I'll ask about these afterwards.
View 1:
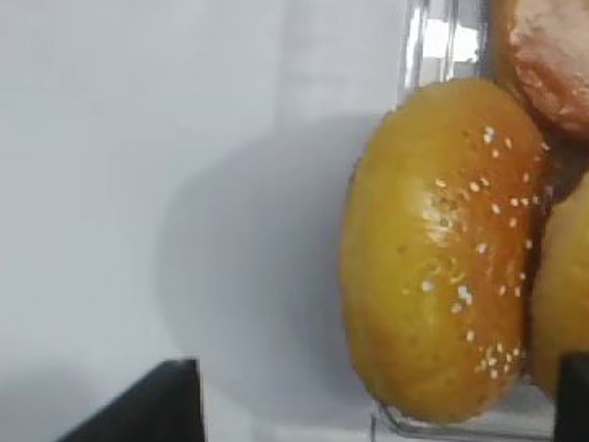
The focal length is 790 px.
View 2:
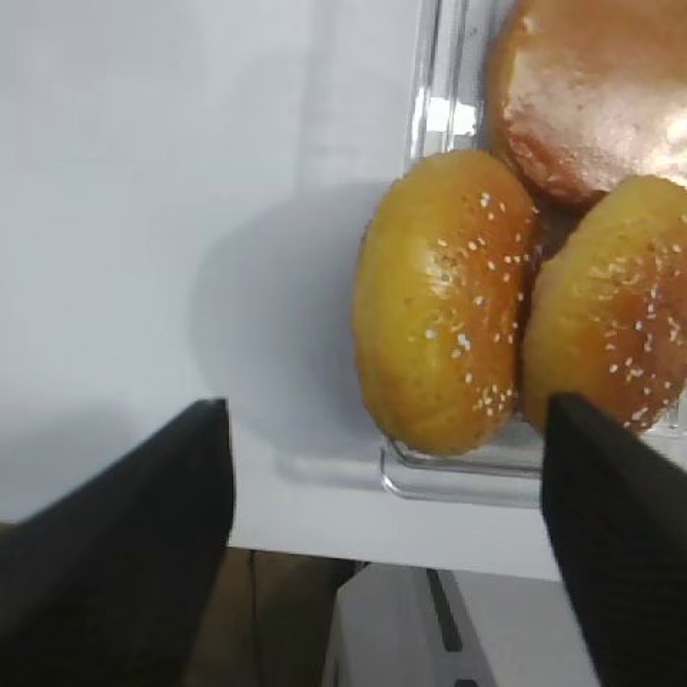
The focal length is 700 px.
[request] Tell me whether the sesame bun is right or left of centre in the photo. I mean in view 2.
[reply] right
